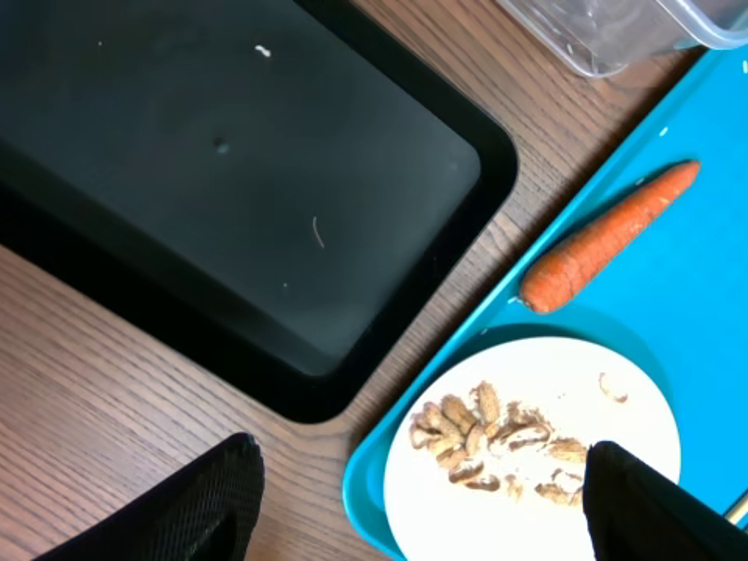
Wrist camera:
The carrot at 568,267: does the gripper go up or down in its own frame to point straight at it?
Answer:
down
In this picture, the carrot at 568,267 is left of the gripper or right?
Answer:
right
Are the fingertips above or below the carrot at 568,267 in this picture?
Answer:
below
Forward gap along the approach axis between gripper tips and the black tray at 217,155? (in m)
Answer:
0.202 meters
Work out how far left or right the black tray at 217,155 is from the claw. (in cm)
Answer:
11.2 centimeters left
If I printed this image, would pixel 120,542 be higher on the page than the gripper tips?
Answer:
no
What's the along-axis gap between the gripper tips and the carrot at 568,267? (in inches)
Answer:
7.2 inches
